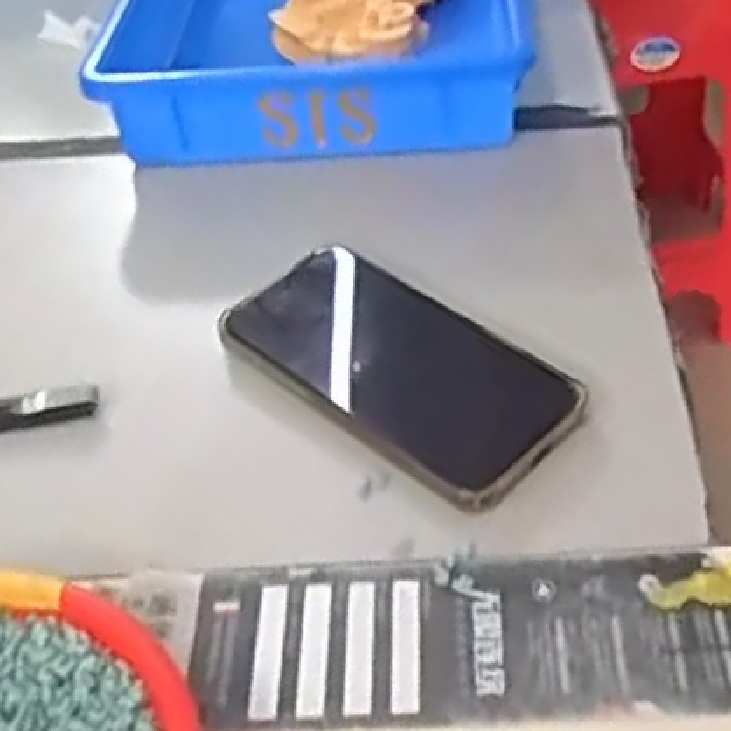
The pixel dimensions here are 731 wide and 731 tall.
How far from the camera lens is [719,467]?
6.248 feet

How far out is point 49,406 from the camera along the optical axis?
0.516m

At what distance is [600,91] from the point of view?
68.2cm

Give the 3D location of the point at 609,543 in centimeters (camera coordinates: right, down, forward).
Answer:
(9.5, 6.9, 44.4)

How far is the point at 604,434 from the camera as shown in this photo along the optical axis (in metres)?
0.483

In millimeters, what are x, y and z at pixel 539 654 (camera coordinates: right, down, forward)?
(63, 104, 413)

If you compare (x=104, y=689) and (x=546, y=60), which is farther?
(x=546, y=60)

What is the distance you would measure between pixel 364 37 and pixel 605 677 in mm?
430

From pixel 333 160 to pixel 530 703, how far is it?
34.4 centimetres

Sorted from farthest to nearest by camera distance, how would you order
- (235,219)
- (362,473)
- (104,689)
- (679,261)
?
(679,261)
(235,219)
(362,473)
(104,689)

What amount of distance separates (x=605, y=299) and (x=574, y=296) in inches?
0.59

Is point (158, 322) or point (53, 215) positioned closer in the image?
point (158, 322)

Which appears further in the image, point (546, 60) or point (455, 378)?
point (546, 60)

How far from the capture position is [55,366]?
548 millimetres

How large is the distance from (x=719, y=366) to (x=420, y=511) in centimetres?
154.5

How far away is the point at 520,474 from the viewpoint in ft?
1.534

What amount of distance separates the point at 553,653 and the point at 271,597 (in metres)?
0.108

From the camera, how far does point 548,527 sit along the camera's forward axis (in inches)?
17.75

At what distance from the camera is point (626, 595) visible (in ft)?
1.394

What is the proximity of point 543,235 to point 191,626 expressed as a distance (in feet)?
0.872

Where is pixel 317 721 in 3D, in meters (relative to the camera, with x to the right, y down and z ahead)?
(-0.016, 0.123, 0.404)

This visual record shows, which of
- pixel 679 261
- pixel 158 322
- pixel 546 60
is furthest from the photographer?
pixel 679 261

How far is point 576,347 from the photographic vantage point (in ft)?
1.699
